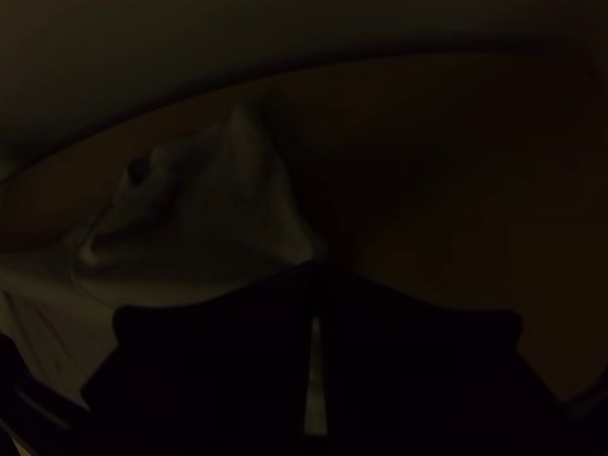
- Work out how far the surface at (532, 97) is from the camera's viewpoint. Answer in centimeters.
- 16.0cm
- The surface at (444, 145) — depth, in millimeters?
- 172mm
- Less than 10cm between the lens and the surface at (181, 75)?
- no
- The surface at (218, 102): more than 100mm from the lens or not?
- yes
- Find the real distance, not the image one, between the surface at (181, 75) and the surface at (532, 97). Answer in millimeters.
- 309mm
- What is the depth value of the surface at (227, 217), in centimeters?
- 16.9cm
